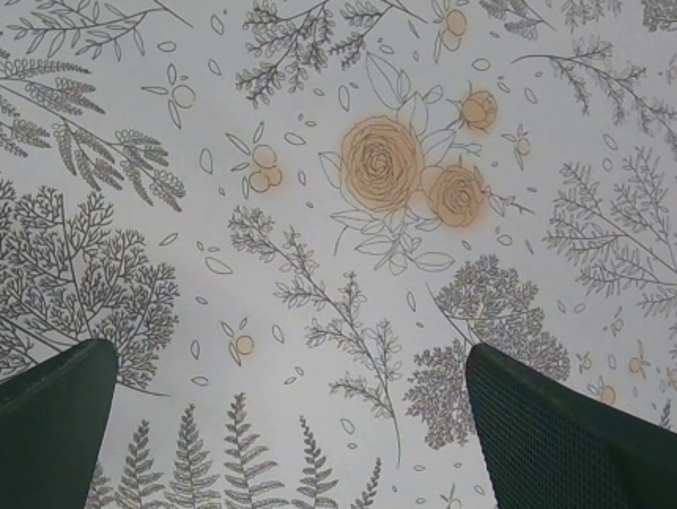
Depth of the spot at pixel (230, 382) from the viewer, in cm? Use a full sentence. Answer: In camera coordinates, the spot at pixel (230, 382) has a depth of 23.2 cm.
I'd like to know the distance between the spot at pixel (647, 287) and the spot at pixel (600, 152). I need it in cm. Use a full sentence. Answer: In the real scene, the spot at pixel (647, 287) and the spot at pixel (600, 152) are separated by 7.9 cm, point to point.
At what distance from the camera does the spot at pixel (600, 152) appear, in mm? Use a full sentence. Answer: Looking through the camera, the spot at pixel (600, 152) is about 315 mm away.
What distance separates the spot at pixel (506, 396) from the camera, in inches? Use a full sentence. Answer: Looking through the camera, the spot at pixel (506, 396) is about 4.8 in away.
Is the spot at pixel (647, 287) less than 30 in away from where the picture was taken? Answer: yes
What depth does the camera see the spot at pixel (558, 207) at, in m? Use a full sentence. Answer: Looking through the camera, the spot at pixel (558, 207) is about 0.304 m away.
